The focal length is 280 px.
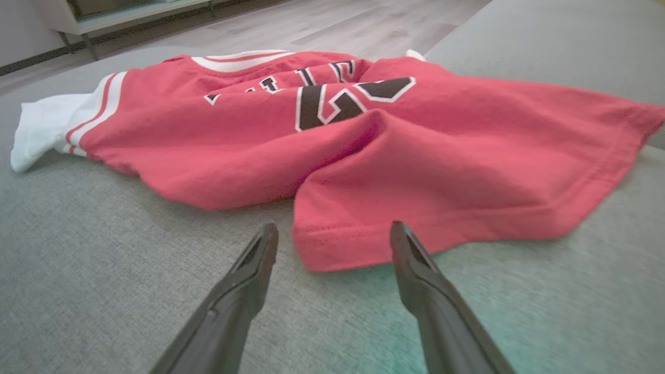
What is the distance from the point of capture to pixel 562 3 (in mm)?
698

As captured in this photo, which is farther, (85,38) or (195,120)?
(85,38)

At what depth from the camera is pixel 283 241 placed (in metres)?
0.145

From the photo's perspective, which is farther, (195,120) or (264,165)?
(195,120)

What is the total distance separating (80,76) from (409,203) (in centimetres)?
46.7

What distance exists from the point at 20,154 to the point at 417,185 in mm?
280

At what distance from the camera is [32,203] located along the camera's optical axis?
0.590 ft

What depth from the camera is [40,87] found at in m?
0.349

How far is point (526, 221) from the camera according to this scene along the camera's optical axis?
135 millimetres

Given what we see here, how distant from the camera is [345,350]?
10.7 cm

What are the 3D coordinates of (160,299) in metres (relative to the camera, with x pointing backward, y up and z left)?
(-0.127, -0.053, 0.082)

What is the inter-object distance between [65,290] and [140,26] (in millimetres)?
2441

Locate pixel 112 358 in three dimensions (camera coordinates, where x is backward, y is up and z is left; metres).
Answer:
(-0.110, -0.073, 0.094)

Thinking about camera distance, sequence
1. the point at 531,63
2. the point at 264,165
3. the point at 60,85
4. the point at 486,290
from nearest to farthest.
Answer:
the point at 486,290
the point at 264,165
the point at 60,85
the point at 531,63

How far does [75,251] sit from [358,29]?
1996 mm

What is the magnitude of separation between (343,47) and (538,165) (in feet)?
5.252

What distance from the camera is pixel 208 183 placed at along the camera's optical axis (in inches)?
5.77

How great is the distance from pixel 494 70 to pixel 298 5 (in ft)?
7.926

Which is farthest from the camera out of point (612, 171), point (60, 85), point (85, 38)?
point (85, 38)

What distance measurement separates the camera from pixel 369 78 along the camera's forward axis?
0.246 metres

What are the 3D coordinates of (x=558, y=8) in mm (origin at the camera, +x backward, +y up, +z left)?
(-639, 400, -506)

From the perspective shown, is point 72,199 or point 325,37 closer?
point 72,199

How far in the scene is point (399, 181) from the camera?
0.439ft
